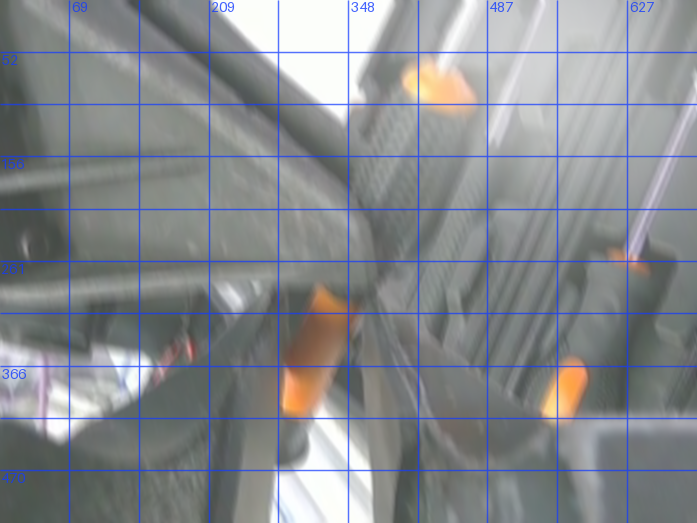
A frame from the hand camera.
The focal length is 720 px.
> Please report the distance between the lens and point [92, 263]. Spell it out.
Fourteen centimetres
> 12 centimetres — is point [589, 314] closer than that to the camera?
No
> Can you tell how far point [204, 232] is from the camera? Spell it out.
Thirteen centimetres
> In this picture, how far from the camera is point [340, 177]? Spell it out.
Thirteen centimetres
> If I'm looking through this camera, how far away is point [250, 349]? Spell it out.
Eleven centimetres
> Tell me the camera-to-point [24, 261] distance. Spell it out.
Fourteen centimetres
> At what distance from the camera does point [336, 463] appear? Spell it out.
Thirty-seven centimetres
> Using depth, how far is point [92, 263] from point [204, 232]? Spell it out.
Three centimetres
